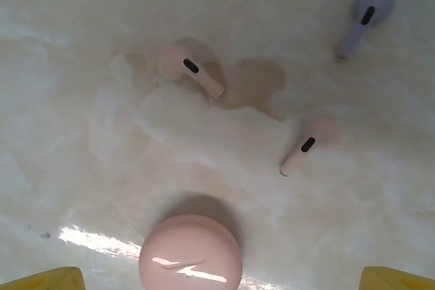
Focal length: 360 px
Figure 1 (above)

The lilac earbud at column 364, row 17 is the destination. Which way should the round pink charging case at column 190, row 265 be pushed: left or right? right
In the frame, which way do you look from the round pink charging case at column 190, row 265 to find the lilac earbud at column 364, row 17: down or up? up
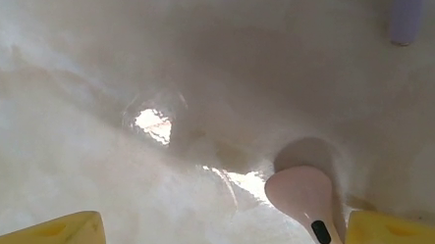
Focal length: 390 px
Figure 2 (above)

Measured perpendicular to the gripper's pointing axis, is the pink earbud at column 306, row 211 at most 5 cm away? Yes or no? yes
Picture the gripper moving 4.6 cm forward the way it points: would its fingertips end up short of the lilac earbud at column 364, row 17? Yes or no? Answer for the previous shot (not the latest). yes
